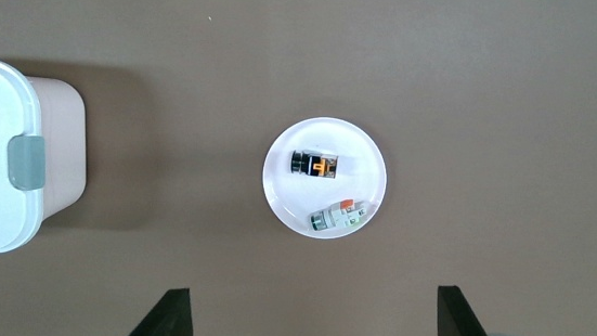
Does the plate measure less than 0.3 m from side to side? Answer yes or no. Yes.
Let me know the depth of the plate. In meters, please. Estimated at 0.645 m.
